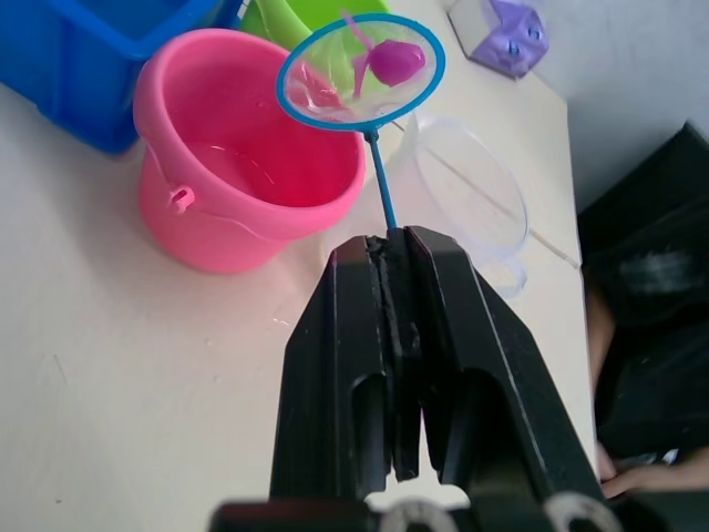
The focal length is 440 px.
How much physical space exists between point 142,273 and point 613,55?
813mm

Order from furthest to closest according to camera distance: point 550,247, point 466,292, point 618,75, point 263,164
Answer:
1. point 618,75
2. point 550,247
3. point 263,164
4. point 466,292

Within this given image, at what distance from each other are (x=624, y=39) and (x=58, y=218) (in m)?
0.83

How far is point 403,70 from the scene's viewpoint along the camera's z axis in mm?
184

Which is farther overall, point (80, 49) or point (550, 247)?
point (550, 247)

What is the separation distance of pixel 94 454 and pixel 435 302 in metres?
0.18

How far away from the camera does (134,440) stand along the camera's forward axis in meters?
0.19

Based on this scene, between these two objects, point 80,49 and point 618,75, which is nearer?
point 80,49

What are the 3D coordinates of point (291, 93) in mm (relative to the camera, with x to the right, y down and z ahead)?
(-27, -75, 190)

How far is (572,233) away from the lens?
1.911ft

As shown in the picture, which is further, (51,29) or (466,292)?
(51,29)

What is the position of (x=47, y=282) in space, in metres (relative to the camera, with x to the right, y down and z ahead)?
(-0.145, 0.009, 0.202)

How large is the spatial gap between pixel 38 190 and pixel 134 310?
3.06 inches

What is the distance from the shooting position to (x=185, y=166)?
0.572 ft

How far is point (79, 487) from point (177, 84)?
0.18 meters

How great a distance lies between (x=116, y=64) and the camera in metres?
0.20

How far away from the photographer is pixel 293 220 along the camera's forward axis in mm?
194

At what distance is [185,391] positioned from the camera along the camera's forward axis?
0.707 ft

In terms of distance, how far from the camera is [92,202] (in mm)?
229

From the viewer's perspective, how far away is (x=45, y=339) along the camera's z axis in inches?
7.54

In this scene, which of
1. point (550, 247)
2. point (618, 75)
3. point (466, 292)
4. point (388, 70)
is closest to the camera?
point (466, 292)

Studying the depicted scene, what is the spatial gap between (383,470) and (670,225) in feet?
2.67

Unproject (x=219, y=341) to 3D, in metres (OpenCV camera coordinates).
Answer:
(-0.073, 0.043, 0.237)
